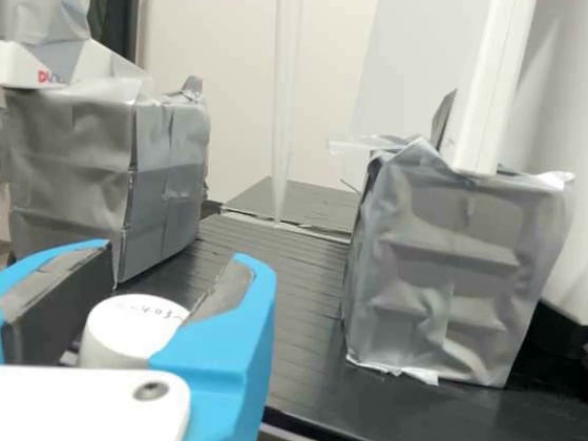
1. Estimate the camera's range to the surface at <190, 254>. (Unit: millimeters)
365 mm.
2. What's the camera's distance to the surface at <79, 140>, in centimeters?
27.7 cm.
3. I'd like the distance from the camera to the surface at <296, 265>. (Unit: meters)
0.379 m.
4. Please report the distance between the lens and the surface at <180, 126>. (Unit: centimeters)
31.8 cm.
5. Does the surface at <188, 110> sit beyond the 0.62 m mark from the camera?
No.
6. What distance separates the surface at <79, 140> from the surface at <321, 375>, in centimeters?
19.6 cm.
